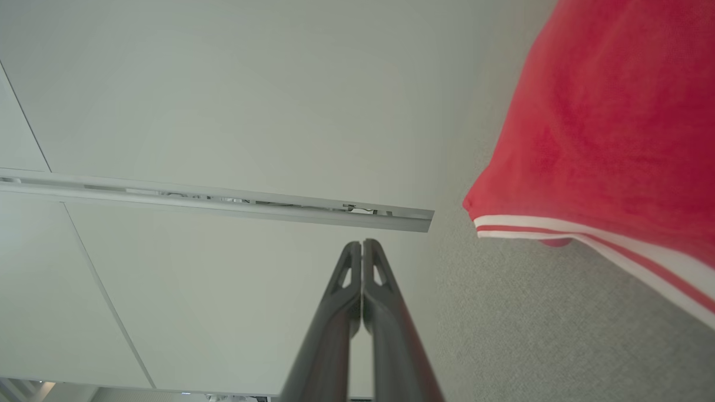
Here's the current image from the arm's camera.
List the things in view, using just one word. Gripper, fabric, strip
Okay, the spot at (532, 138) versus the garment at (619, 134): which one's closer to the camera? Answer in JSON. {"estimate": "garment at (619, 134)"}
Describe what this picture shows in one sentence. A dark two-fingered gripper points toward a pale surface with a long metallic strip, and a piece of red fabric with white stripes along its edge lies on the right.
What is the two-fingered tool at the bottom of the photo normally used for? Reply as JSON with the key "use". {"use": "gripping and picking up objects"}
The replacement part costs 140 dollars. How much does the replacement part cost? The replacement part costs 140 dollars.
